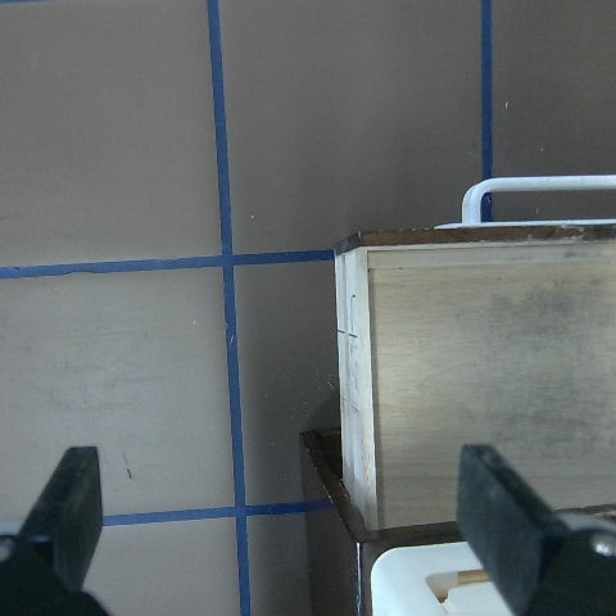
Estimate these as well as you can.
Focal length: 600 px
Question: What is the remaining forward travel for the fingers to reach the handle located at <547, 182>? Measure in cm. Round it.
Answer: About 26 cm

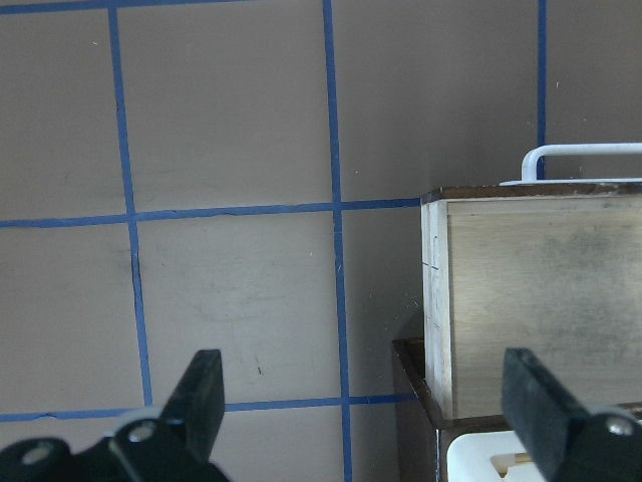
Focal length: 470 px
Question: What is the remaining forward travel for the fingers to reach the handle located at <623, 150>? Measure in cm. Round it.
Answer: About 26 cm

